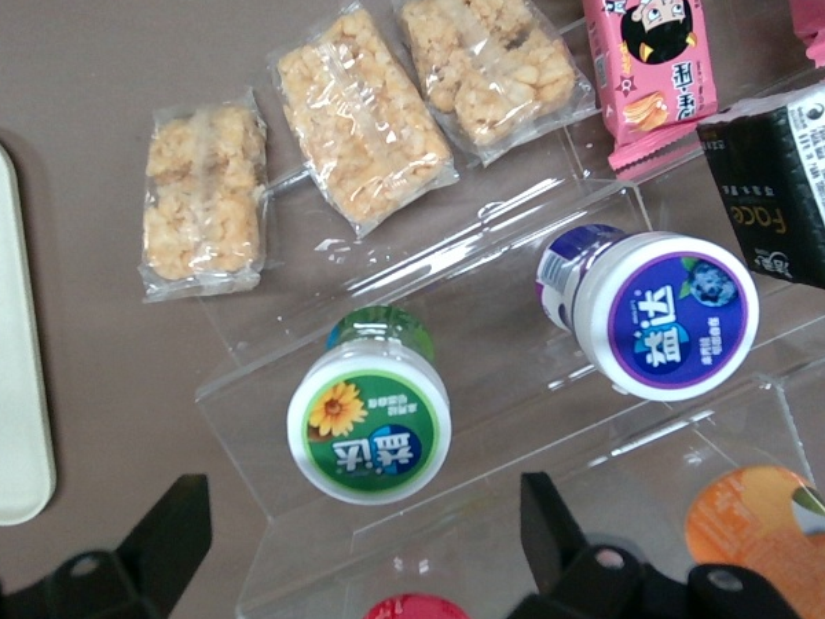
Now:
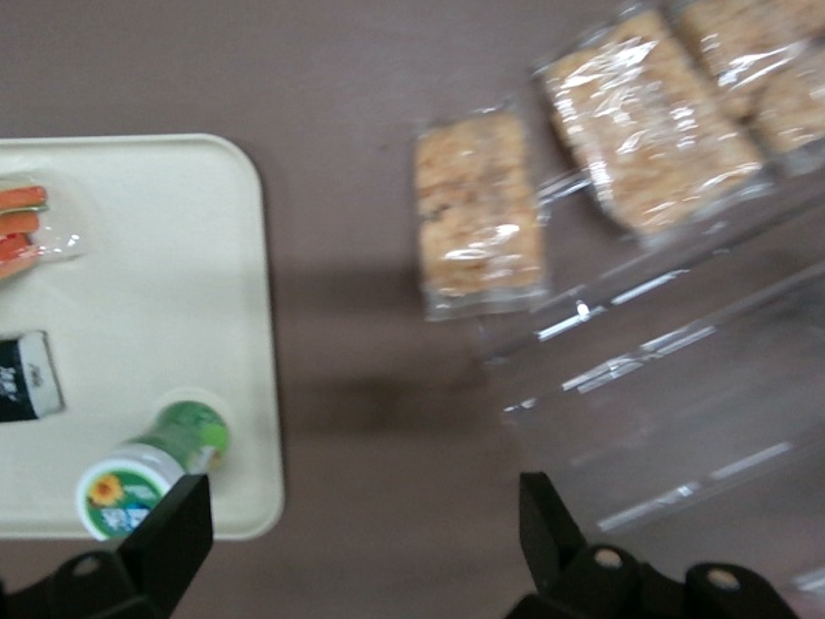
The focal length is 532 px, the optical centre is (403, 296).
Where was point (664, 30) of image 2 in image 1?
[370, 28]
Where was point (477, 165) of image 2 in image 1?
[198, 155]
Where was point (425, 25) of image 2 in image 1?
[168, 20]
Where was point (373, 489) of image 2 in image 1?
[147, 473]
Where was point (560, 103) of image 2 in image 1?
[286, 96]
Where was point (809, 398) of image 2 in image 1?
[560, 386]
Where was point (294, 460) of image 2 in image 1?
[68, 444]
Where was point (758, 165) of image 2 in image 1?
[440, 156]
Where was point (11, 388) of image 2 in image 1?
out of view
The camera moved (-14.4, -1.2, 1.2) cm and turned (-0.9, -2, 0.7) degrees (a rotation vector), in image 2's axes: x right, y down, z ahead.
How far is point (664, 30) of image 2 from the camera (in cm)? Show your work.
In image 1: (370, 28)
Lens distortion: small
Corrected for the turn = (370, 28) rotated by (0.9, 2, -0.7) degrees = (385, 18)
Shift in x = 385 - 664 = -279 px
Pixels from centre = 385 - 403 = -18 px
Depth = (focal length * move right - pixels from centre * move ahead) / shift = (532 * (-14.4) - (-18) * 1.2) / (-279) = (-7660.8 - (-21.6)) / (-279) = -7639.2 / (-279) = 27.4 cm
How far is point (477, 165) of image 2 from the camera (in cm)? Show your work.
In image 1: (198, 155)
Lens distortion: small
Corrected for the turn = (198, 155) rotated by (0.9, 2, -0.7) degrees = (217, 150)
Shift in x = 217 - 477 = -260 px
Pixels from centre = 217 - 403 = -186 px
Depth = (focal length * move right - pixels from centre * move ahead) / shift = (532 * (-14.4) - (-186) * 1.2) / (-260) = (-7660.8 - (-223.2)) / (-260) = -7437.6 / (-260) = 28.6 cm
